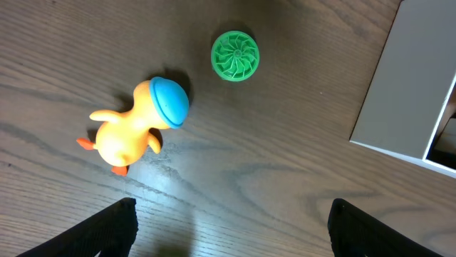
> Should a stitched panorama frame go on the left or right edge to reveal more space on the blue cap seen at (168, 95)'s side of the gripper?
left
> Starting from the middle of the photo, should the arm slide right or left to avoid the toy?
right
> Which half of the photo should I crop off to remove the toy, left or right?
left
